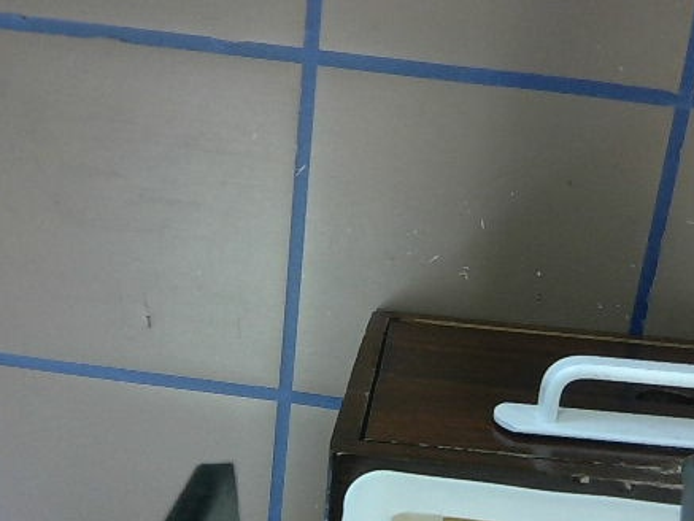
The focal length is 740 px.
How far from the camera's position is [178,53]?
0.499 m

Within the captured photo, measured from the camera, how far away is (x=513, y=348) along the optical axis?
457 millimetres

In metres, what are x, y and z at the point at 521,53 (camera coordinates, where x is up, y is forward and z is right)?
(0.131, 0.468, 0.110)

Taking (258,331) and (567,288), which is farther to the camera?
(258,331)

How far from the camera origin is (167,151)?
51.5cm

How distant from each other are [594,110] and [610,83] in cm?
1.9

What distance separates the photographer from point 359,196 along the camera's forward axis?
50.2 cm

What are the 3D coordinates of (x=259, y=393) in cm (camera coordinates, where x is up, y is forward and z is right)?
(-9.7, 54.5, -6.3)

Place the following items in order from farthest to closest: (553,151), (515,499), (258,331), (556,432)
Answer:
(258,331) → (553,151) → (556,432) → (515,499)

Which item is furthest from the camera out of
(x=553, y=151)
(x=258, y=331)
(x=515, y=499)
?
(x=258, y=331)

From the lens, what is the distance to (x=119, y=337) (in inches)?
21.66

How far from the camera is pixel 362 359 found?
42.1 centimetres

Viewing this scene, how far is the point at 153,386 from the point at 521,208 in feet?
0.968

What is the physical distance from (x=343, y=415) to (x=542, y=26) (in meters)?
0.276

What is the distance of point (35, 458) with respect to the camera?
0.582m

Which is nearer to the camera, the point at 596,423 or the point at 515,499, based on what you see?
the point at 515,499

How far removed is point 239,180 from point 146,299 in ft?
0.364

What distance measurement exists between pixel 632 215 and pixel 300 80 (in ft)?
0.771

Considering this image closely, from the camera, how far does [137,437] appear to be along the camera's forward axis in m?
0.566

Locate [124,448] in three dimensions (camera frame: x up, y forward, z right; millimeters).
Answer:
(-142, 570, -167)

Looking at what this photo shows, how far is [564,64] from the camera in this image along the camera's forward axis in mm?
465

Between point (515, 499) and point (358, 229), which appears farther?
point (358, 229)

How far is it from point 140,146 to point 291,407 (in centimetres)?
21.0
